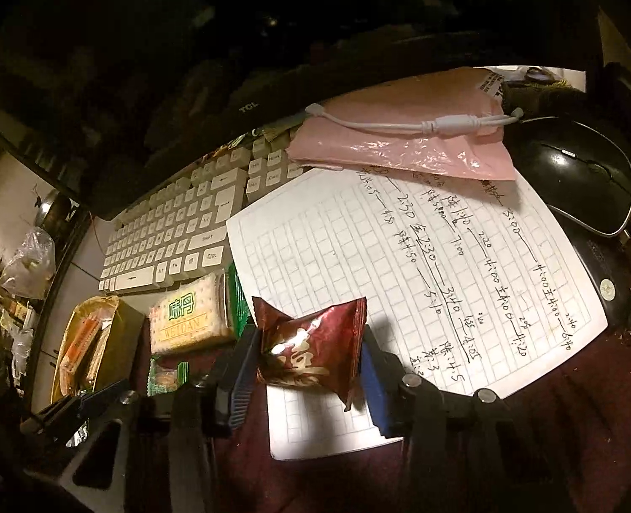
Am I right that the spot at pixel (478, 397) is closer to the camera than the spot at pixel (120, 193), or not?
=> Yes
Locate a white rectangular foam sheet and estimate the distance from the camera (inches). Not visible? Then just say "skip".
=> skip
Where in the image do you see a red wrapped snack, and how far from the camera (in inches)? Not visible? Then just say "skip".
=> (310, 346), 4.1 in
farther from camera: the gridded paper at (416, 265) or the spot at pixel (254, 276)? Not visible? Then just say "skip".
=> Between the gridded paper at (416, 265) and the spot at pixel (254, 276), the one lying at greater depth is the spot at pixel (254, 276).
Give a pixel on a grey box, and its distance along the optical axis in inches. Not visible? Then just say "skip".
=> skip
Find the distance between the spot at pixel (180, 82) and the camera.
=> The depth of the spot at pixel (180, 82) is 6.6 in.
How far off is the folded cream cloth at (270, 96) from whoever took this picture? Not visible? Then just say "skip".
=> skip
